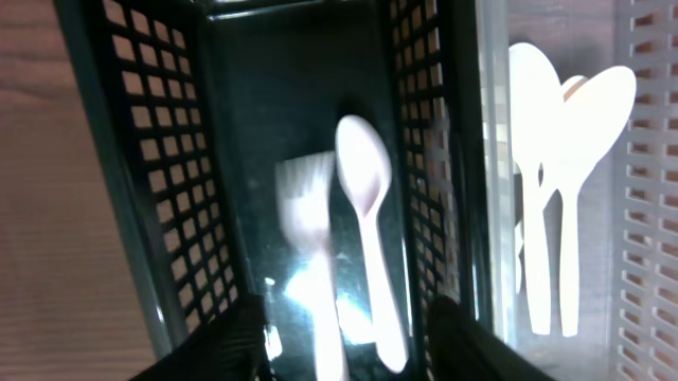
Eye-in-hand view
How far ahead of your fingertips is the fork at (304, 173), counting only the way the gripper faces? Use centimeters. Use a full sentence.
To be level with the fork at (304, 173), the gripper must still advance 11.0 cm.
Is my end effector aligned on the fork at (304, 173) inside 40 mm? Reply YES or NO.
YES
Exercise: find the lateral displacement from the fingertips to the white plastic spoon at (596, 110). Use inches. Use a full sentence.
The left/right gap between the gripper fingers and the white plastic spoon at (596, 110) measures 5.3 in to the right.
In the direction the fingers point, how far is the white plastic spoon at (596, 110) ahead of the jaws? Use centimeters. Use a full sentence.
The approach-axis offset between the TCP and the white plastic spoon at (596, 110) is 11.0 cm.
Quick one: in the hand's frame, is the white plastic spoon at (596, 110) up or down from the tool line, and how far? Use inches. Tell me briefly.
Go 1.2 in up.
